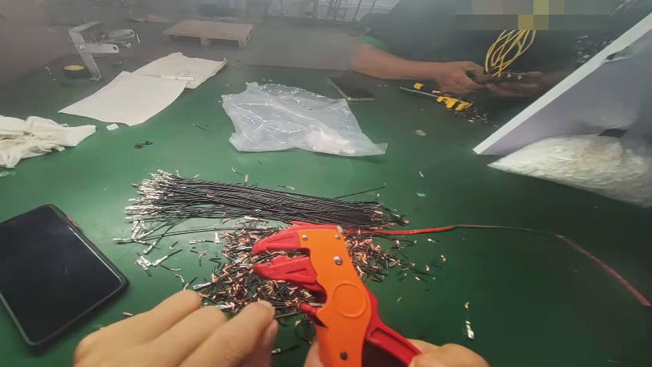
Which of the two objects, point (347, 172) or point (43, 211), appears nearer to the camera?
point (43, 211)

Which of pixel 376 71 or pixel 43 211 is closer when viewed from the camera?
pixel 43 211

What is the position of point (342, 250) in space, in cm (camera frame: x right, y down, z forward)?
(0.9, 6.2, 18.5)

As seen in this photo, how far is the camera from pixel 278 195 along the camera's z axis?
0.323m

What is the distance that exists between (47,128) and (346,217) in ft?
1.573

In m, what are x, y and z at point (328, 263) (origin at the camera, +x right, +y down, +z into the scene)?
(0.000, 0.070, 0.173)

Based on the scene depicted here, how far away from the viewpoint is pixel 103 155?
0.981ft

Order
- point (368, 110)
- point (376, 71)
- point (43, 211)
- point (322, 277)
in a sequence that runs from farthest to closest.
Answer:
point (376, 71) > point (368, 110) > point (43, 211) > point (322, 277)

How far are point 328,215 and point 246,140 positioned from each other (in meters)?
0.201

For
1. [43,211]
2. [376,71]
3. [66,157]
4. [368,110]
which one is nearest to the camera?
[43,211]

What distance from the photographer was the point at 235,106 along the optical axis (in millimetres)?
396

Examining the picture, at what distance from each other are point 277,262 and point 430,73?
0.746 m

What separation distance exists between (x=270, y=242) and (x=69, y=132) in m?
0.425

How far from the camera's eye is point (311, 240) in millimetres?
177

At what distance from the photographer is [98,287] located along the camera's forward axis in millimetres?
185

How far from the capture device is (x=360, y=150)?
0.417 metres

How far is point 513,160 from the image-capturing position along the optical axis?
19.85 inches

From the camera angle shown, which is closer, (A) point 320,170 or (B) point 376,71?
(A) point 320,170

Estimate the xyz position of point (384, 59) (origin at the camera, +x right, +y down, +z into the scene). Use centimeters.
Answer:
(15.5, -45.4, 70.6)

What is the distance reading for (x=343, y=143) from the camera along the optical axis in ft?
1.349

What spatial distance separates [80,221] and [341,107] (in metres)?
0.527

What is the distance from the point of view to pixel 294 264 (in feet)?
0.532

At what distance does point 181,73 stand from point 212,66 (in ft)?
0.347
